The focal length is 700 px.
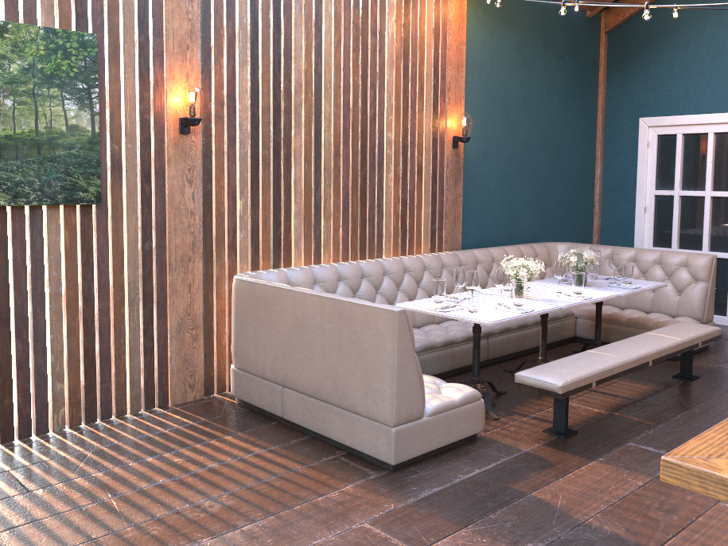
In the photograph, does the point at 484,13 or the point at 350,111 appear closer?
the point at 350,111

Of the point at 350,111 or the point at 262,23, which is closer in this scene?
the point at 262,23

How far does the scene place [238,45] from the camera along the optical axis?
15.6 feet

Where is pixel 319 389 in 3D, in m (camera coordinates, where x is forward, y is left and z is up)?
(4.05, 0.25, -0.66)

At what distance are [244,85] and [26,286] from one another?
1.95 meters

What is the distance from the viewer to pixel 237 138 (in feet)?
15.9

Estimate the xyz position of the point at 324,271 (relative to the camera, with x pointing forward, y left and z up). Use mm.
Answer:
(5238, 296, 10)

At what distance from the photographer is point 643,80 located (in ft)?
25.6

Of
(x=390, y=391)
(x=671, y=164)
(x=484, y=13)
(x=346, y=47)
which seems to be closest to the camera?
(x=390, y=391)

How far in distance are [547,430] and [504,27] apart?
4.19m

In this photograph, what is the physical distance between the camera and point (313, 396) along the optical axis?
411 centimetres

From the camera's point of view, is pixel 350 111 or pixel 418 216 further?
pixel 418 216

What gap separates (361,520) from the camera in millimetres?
3201

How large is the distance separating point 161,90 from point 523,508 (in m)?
3.21

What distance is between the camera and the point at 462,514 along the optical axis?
327 cm

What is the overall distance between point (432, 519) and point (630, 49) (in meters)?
6.49

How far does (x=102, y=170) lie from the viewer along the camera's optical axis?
4.21 m

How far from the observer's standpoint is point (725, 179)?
24.1 ft

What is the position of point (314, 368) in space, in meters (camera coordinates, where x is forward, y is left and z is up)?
(4.07, 0.28, -0.54)

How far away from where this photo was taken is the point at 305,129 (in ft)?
17.1

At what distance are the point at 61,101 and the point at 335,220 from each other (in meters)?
2.25

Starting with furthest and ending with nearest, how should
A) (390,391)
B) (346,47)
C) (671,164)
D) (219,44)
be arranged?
1. (671,164)
2. (346,47)
3. (219,44)
4. (390,391)

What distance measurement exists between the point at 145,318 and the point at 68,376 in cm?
57
